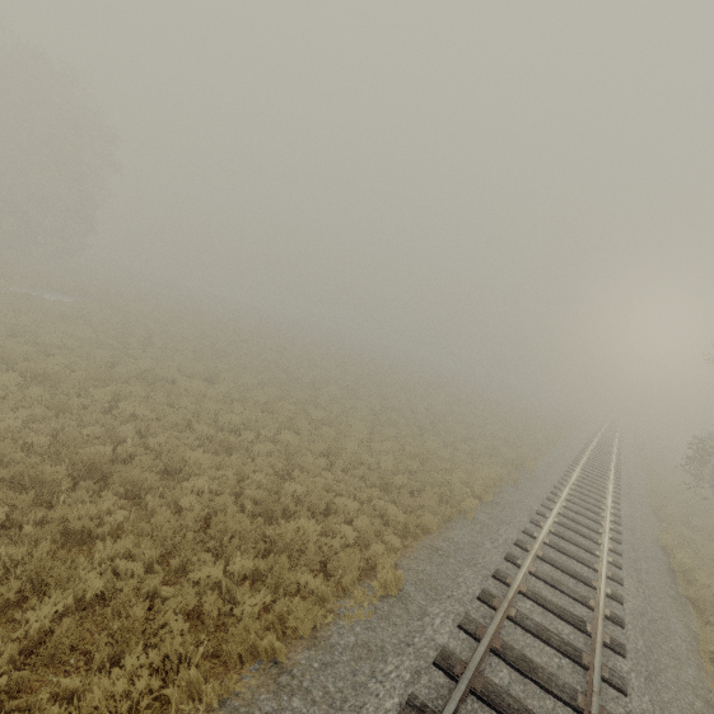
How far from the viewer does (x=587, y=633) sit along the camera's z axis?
7.45 meters

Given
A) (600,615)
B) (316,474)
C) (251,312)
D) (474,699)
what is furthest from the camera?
(251,312)

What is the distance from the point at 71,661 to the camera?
5.07m

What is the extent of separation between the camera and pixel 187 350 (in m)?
22.5

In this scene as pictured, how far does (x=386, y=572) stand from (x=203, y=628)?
125 inches

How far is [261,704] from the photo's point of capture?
185 inches

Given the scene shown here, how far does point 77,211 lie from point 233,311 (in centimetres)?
1755

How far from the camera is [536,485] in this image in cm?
1665

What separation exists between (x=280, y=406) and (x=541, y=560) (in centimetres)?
1024

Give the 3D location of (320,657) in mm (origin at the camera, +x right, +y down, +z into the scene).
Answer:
(-493, 4089, 5534)

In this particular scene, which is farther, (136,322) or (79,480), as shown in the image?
(136,322)

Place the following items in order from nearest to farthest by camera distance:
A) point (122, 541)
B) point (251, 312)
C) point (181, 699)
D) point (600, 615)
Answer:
point (181, 699)
point (122, 541)
point (600, 615)
point (251, 312)

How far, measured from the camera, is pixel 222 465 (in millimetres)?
10529

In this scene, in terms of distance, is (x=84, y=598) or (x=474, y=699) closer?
(x=474, y=699)

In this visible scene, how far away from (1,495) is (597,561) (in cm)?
1335

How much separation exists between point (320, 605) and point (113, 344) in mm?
16151

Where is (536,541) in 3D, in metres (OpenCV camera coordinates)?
(4.61, 4.74, 10.29)

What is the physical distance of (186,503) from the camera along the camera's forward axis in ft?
27.4

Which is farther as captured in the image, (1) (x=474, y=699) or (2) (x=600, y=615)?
(2) (x=600, y=615)

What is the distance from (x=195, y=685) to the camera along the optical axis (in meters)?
4.91
